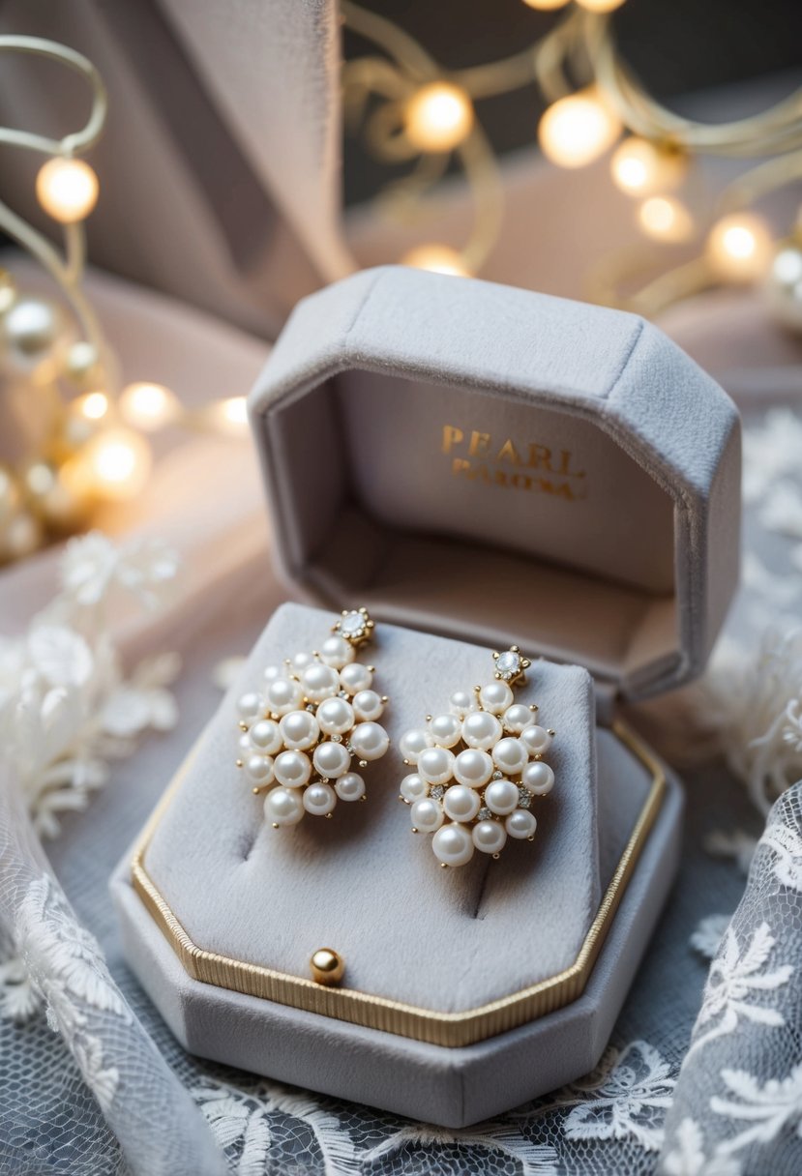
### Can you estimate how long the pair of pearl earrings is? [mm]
Around 44 millimetres long.

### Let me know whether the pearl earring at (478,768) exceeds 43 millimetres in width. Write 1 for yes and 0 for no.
0

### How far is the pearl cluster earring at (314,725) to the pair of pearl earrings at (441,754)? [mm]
18 millimetres or so.

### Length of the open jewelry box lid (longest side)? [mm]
76 millimetres end to end.

